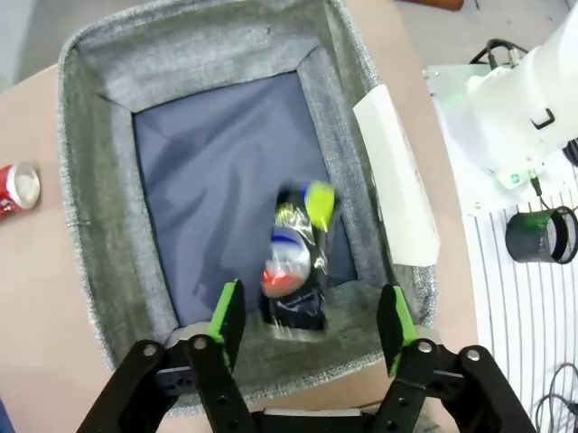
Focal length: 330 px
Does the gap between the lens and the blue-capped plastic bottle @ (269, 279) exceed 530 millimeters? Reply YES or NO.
not in the image
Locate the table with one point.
(53, 307)
